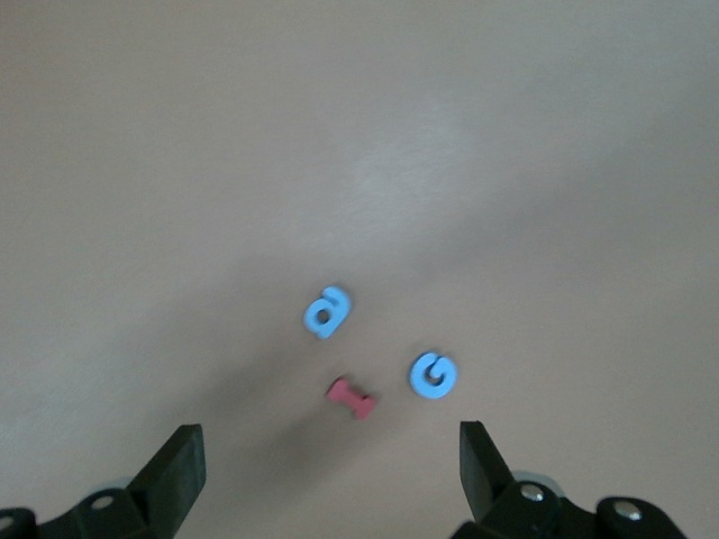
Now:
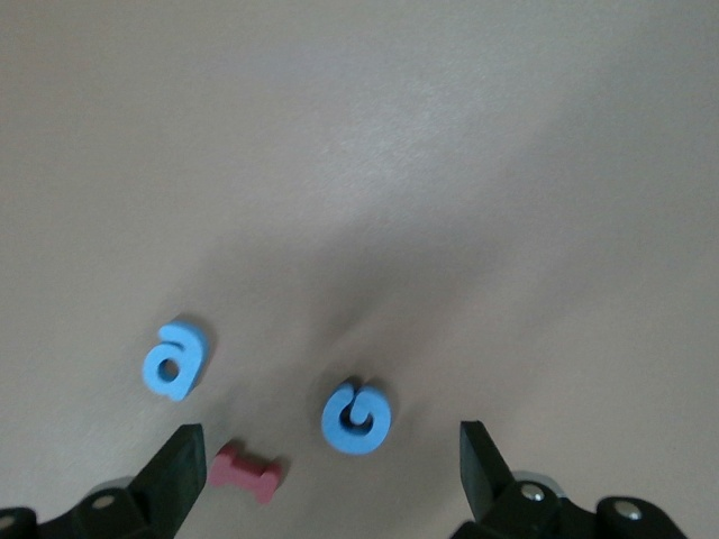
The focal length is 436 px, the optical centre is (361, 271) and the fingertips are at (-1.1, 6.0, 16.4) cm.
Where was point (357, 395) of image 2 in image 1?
[437, 360]
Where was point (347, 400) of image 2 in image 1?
[430, 361]
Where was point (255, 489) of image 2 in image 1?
[358, 407]
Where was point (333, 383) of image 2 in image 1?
[422, 348]
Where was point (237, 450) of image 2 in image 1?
[350, 379]
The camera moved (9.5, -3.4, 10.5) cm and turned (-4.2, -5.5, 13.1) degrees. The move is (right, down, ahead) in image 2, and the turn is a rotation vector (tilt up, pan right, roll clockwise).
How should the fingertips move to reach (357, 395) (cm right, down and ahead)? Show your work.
In image 1: (437, 360)
Lens distortion: small
With the camera's turn undone = (437, 360) rotated by (4.2, 5.5, -13.1) degrees = (495, 305)
Shift in x = 495 − 357 = 138 px
Pixels from centre = 495 − 361 = 134 px
Depth = (focal length × move right − pixels from centre × move ahead) / shift = (436 × 9.5 − 134 × 10.5) / 138 = (4142 − 1407) / 138 = 2735 / 138 = 19.8 cm
Right of the camera = (x − centre x) × depth / focal length = (357 − 361) × 19.8 / 436 = -0.2 cm
Down from the camera = (y − centre y) × depth / focal length = (395 − 271) × 19.8 / 436 = 5.6 cm
From the fingertips = (right, down, depth) − fingertips = (-0.2, 5.6, 19.8) − (-1.1, 6.0, 16.4) = (0.9, -0.4, 3.4) cm
Between the fingers? no
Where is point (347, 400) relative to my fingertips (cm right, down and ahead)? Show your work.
In image 1: (430, 361)
Lens distortion: small
With the camera's turn undone = (430, 361) rotated by (4.2, 5.5, -13.1) degrees = (488, 307)
Shift in x = 488 − 347 = 141 px
Pixels from centre = 488 − 361 = 127 px
Depth = (focal length × move right − pixels from centre × move ahead) / shift = (436 × 9.5 − 127 × 10.5) / 141 = (4142 − 1333.5) / 141 = 2808.5 / 141 = 19.9 cm
Right of the camera = (x − centre x) × depth / focal length = (347 − 361) × 19.9 / 436 = -0.6 cm
Down from the camera = (y − centre y) × depth / focal length = (400 − 271) × 19.9 / 436 = 5.9 cm
From the fingertips = (right, down, depth) − fingertips = (-0.6, 5.9, 19.9) − (-1.1, 6.0, 16.4) = (0.5, -0.1, 3.5) cm
Between the fingers? no
